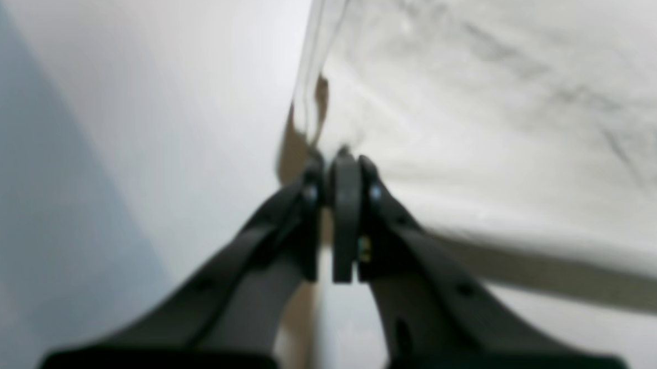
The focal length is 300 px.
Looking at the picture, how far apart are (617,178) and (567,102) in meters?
0.06

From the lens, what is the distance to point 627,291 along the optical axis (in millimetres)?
182

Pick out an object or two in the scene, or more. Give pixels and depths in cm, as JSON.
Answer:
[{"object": "table", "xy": [139, 101], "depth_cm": 14.7}]

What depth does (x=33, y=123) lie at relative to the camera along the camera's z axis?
0.14 meters

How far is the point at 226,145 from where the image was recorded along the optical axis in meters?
0.15

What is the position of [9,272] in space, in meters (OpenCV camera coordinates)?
(-0.147, 0.040, 0.137)

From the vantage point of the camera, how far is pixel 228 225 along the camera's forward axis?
0.498 feet

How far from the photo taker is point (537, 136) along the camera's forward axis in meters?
0.17

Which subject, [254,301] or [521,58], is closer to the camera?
[254,301]

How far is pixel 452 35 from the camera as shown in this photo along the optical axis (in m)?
0.16

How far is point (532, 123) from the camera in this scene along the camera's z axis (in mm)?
174

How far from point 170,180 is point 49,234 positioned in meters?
0.06

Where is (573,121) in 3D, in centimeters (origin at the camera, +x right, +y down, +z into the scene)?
(14.5, -3.7, 17.6)

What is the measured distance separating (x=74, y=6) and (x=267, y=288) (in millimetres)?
166

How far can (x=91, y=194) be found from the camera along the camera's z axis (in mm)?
143

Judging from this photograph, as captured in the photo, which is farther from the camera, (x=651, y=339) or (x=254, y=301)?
(x=651, y=339)

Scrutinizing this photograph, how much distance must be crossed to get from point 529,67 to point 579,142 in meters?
0.06
